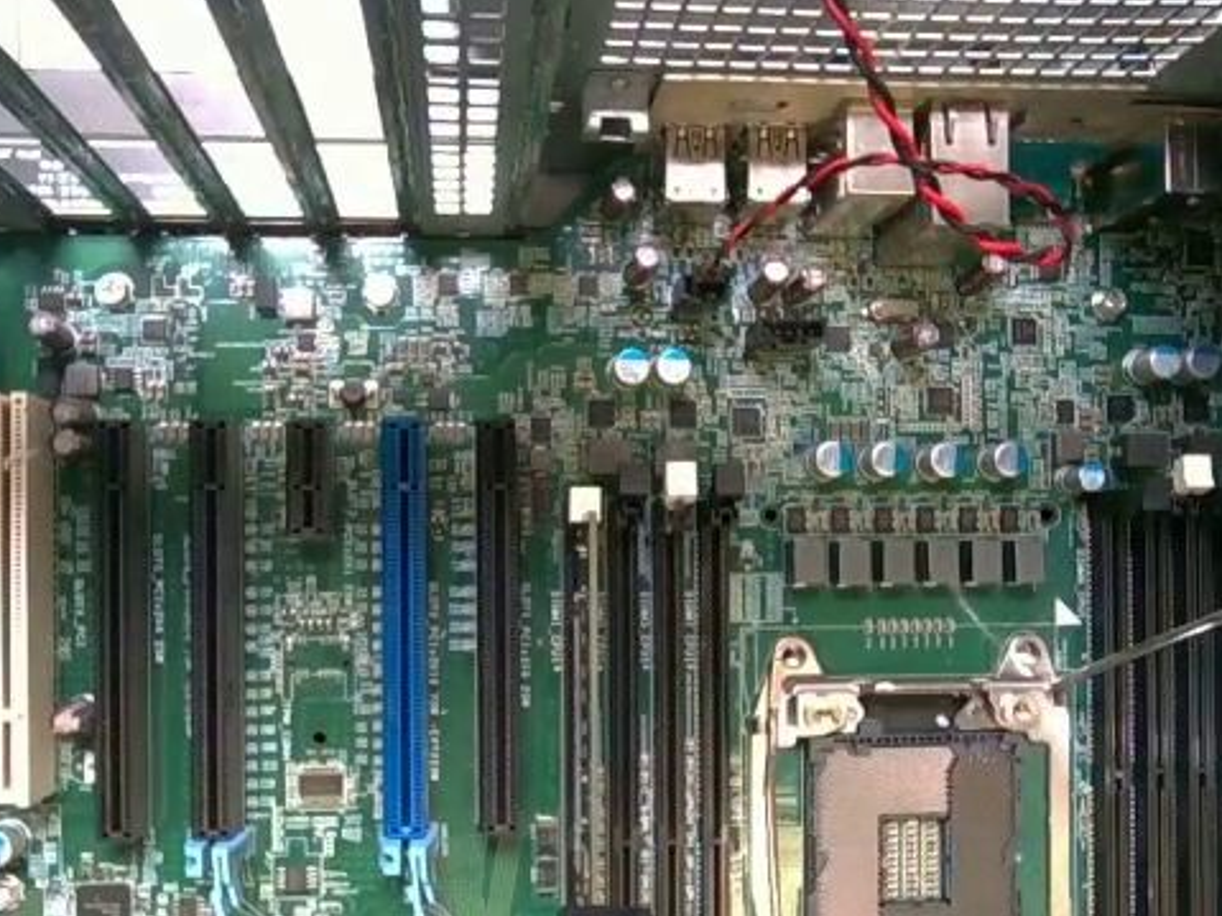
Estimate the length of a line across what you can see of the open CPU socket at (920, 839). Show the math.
Physical size ≈ 7.8 cm
Endpoints: (748, 844), (1069, 836)
Size in the image = sqrt((1069 - 748)^2 + (844 - 836)^2) = 321 px
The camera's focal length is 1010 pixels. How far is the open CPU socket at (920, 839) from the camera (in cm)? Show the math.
Distance from the camera = focal length * physical size / size in the image = 1010 * 7.8 / 321 = 24.5 cm
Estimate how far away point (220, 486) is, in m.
0.215
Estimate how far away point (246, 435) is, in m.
0.225
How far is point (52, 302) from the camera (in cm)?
22.2
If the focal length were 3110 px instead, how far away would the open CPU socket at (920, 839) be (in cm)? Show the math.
Distance from the camera = focal length * physical size / size in the image = 3110 * 7.8 / 321 = 75.6 cm
